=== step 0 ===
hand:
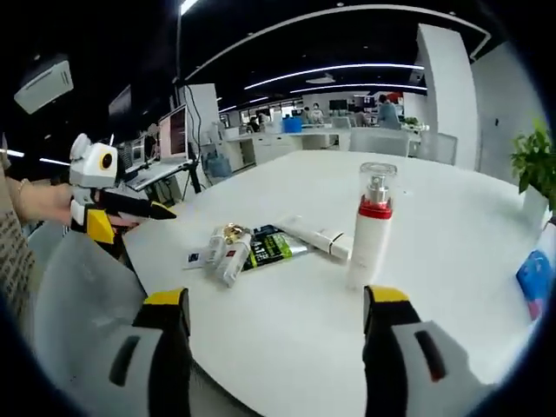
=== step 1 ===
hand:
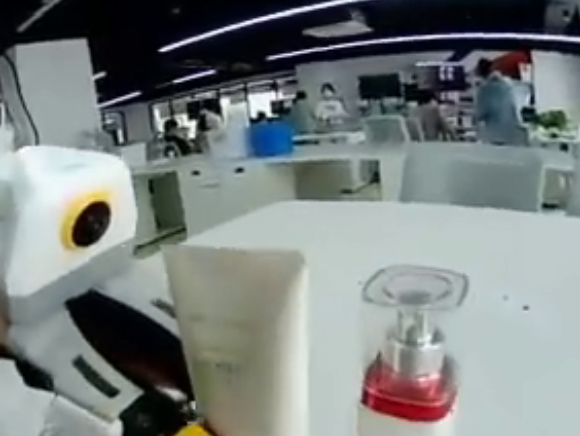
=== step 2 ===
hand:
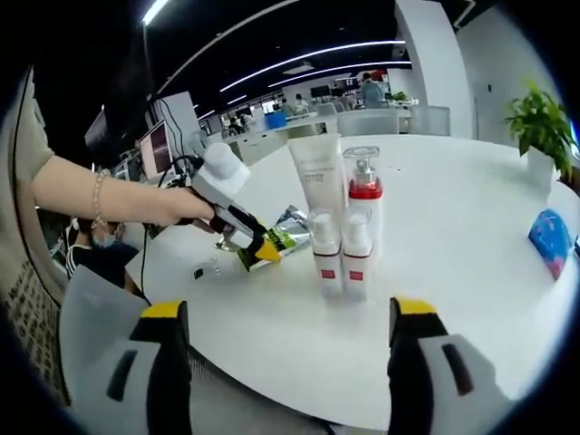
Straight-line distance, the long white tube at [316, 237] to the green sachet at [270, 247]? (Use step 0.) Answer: approximately 3.4 inches
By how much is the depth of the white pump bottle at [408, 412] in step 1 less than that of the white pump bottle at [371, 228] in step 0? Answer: 0.9 inches
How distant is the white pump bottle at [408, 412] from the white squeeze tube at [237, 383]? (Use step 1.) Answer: approximately 2.6 inches
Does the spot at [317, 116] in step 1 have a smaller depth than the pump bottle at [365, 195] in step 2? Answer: no
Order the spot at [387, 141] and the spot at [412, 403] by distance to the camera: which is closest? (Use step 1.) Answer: the spot at [412, 403]
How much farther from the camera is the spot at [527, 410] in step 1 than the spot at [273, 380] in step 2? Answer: 5.7 inches
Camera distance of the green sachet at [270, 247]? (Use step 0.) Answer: approximately 12.9 inches
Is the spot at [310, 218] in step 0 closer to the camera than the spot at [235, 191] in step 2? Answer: no
